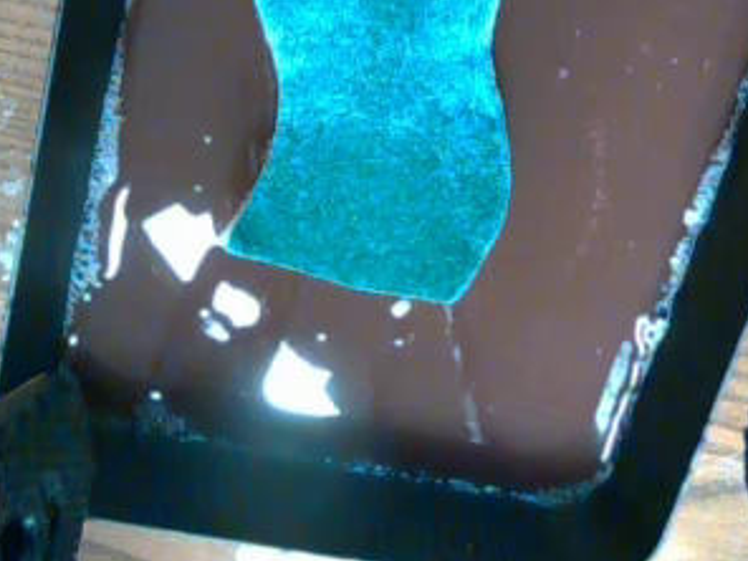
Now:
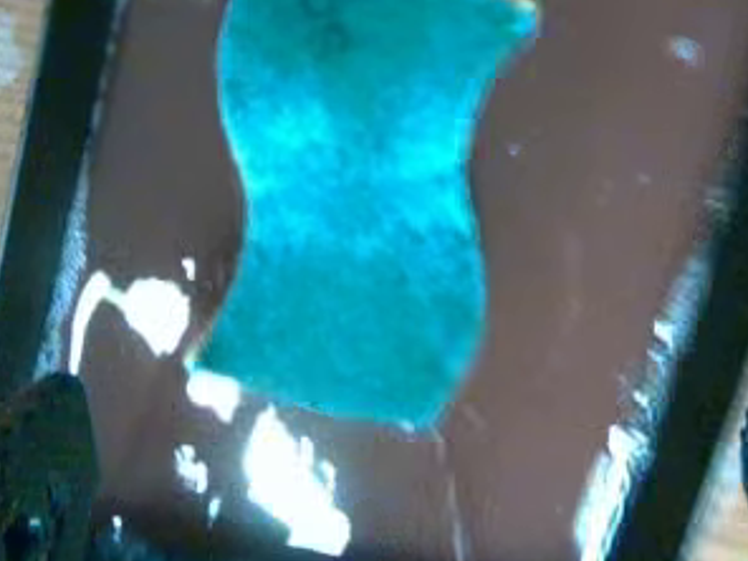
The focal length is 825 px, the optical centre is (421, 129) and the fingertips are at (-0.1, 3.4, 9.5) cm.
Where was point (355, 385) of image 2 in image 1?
[385, 263]
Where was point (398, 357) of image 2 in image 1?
[427, 237]
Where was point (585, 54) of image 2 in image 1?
out of view
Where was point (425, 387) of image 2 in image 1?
[455, 268]
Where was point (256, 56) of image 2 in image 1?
out of view
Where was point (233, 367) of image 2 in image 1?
[268, 245]
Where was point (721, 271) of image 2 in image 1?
out of view
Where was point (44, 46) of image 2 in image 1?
out of view
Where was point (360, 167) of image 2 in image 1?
[392, 47]
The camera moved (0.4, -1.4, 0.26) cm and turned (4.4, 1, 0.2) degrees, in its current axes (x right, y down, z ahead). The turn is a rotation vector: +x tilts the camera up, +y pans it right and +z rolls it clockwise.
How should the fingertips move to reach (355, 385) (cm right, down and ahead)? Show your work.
In image 1: (385, 263)
Lens distortion: small
Corrected for the turn = (385, 263) rotated by (-4.4, -1, -0.2) degrees = (370, 329)
Disparity in y = 329 - 385 = -56 px
Pixels from centre = 329 - 129 = 200 px
Depth = (focal length · move down - pixels from centre · move ahead) / disparity = (825 · (-1.4) - 200 · 0.26) / (-56) = (-1155 - 52) / (-56) = -1207 / (-56) = 21.6 cm
Right of the camera = (x - centre x) · depth / focal length = (355 - 421) · 21.6 / 825 = -1.7 cm
Down from the camera = (y - centre y) · depth / focal length = (385 - 129) · 21.6 / 825 = 6.7 cm
Offset = (right, down, depth) - fingertips = (-1.7, 6.7, 21.6) - (-0.1, 3.4, 9.5) = (-1.6, 3.3, 12.1) cm
Between the fingers? no
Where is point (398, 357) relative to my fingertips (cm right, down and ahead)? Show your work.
In image 1: (427, 237)
Lens distortion: small
Corrected for the turn = (427, 237) rotated by (-4.4, -1, -0.2) degrees = (413, 302)
Disparity in y = 302 - 357 = -55 px
Pixels from centre = 302 - 129 = 173 px
Depth = (focal length · move down - pixels from centre · move ahead) / disparity = (825 · (-1.4) - 173 · 0.26) / (-55) = (-1155 - 44.98) / (-55) = -1199.98 / (-55) = 21.8 cm
Right of the camera = (x - centre x) · depth / focal length = (398 - 421) · 21.8 / 825 = -0.6 cm
Down from the camera = (y - centre y) · depth / focal length = (357 - 129) · 21.8 / 825 = 6.0 cm
Offset = (right, down, depth) - fingertips = (-0.6, 6.0, 21.8) - (-0.1, 3.4, 9.5) = (-0.5, 2.6, 12.3) cm
Between the fingers? no
